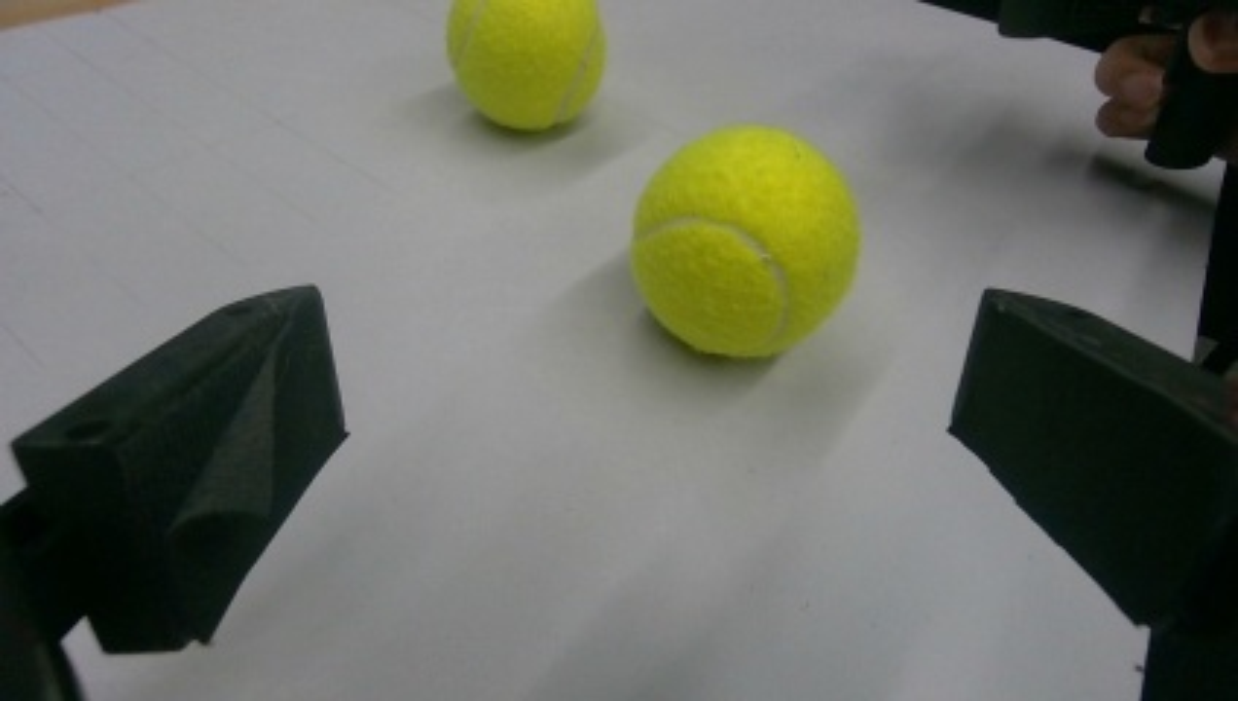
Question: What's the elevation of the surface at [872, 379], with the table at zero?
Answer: It's 0.000 metres up.

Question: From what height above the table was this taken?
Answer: The camera is at 0.145 metres.

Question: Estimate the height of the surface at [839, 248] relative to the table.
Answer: It's 0.047 metres up.

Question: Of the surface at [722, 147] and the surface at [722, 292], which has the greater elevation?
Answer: It's the surface at [722, 147].

